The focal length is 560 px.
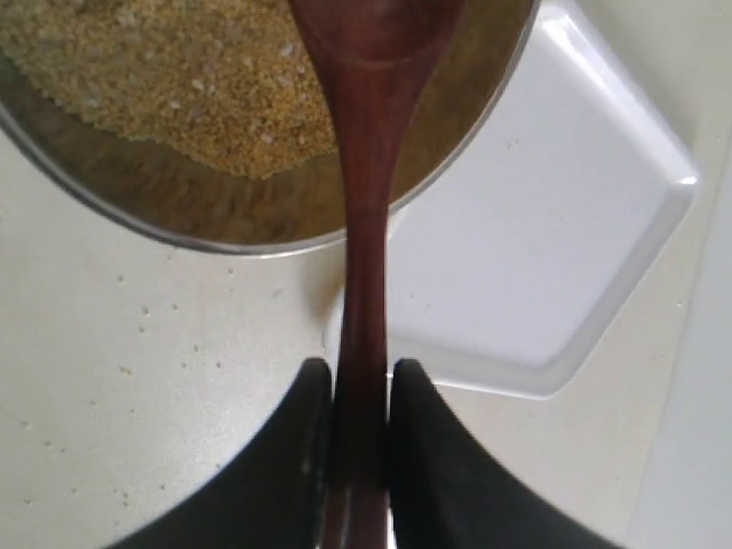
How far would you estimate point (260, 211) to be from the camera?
0.501ft

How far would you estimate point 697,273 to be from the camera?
1.634ft

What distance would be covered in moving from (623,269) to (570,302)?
54 millimetres

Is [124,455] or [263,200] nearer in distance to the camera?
[263,200]

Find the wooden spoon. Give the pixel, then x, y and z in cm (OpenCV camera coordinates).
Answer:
(363,230), at (0.0, -0.4, 10.5)

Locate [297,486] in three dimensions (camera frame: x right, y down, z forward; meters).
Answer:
(-0.008, 0.030, 0.072)

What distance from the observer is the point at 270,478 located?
0.241 feet

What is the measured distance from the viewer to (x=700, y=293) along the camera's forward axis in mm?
513

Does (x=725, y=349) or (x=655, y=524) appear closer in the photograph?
(x=725, y=349)

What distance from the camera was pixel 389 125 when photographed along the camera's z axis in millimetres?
108

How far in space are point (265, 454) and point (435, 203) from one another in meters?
0.198

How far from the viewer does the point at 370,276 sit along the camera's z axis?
104 millimetres

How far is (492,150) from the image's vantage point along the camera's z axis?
0.270 metres

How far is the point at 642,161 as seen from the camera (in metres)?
0.352

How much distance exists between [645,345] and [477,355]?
24.1cm

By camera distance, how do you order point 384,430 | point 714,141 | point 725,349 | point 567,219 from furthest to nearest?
point 725,349, point 714,141, point 567,219, point 384,430

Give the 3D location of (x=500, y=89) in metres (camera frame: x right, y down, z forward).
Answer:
(0.039, -0.046, 0.161)
